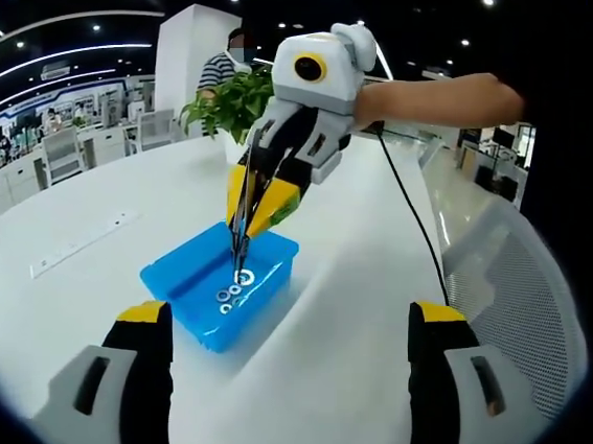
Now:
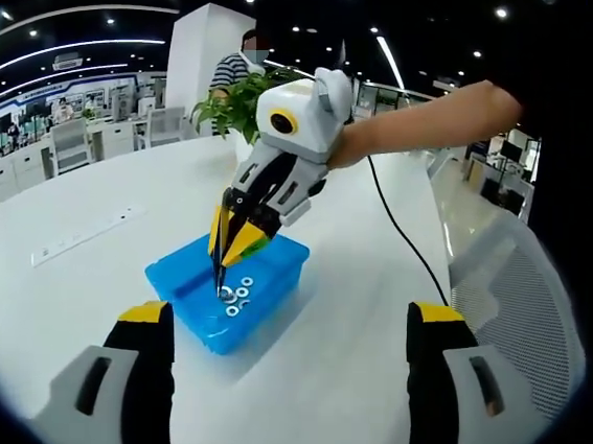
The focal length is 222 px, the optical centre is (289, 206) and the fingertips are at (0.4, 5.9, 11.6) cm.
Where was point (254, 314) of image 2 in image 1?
[248, 311]
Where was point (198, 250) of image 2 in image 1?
[193, 248]
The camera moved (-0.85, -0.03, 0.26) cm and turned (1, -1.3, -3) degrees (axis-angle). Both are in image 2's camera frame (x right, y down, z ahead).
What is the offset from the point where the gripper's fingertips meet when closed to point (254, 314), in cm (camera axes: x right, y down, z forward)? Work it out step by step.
In image 1: (248, 311)
Lens distortion: small
Corrected for the turn = (248, 311) rotated by (-1, 1.3, 3) degrees = (247, 313)
Shift in x = 247 - 254 = -7 px, too small to triangulate
Depth by eye: about 20.2 cm
Right of the camera: about -3.5 cm
Down from the camera: about 10.9 cm
From the fingertips = (right, down, depth) - fingertips = (-3.5, 10.9, 20.2) - (0.4, 5.9, 11.6) = (-3.9, 5.0, 8.6) cm
Would the fingertips close on that exact spot? no
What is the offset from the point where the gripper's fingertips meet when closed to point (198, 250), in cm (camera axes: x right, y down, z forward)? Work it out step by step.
In image 1: (193, 248)
Lens distortion: small
Corrected for the turn = (193, 248) rotated by (-1, 1.3, 3) degrees = (196, 247)
Shift in y = 247 - 250 = -3 px, too small to triangulate
Depth by eye: about 26.3 cm
Right of the camera: about -11.7 cm
Down from the camera: about 5.6 cm
From the fingertips = (right, down, depth) - fingertips = (-11.7, 5.6, 26.3) - (0.4, 5.9, 11.6) = (-12.1, -0.3, 14.7) cm
Would the fingertips close on that exact spot? no
